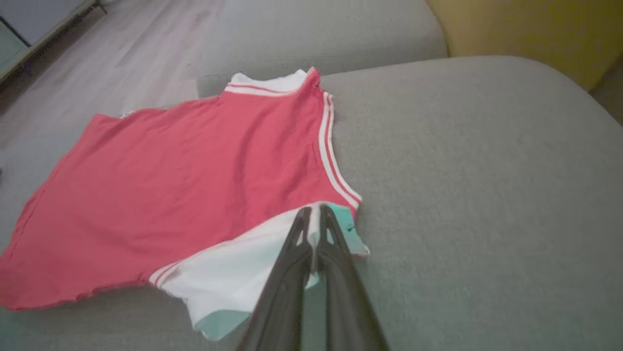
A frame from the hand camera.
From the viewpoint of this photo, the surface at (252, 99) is 13.7 in away.
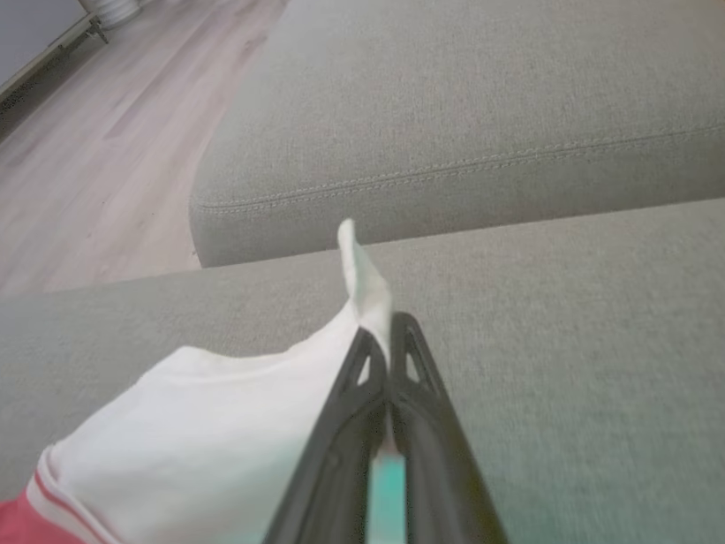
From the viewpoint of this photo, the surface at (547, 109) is 13.2 in away.
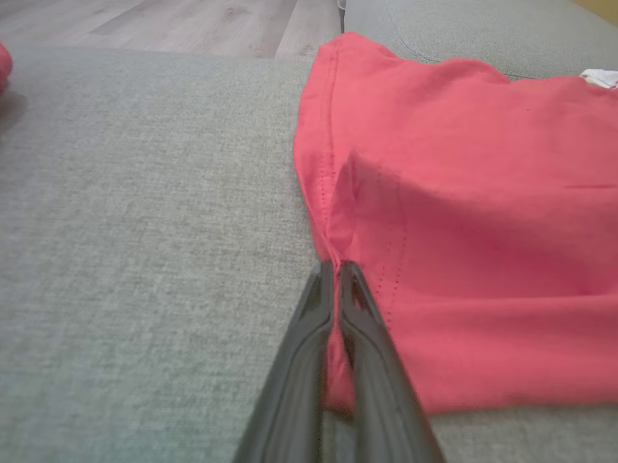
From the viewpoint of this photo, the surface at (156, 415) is 2.8 in away.
